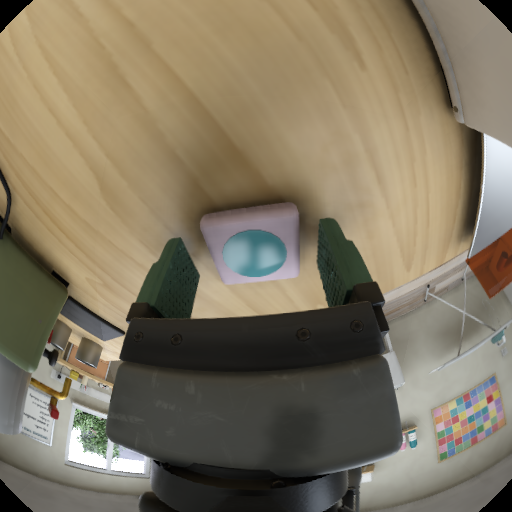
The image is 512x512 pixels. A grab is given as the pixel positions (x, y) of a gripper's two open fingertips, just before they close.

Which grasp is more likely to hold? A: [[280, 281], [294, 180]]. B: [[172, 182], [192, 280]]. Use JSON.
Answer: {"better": "A", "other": "misses"}

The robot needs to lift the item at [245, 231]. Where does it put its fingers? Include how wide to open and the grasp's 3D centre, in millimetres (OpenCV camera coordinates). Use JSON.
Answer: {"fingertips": [[198, 250], [314, 236]], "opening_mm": 82, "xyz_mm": [-1, -9, 139]}

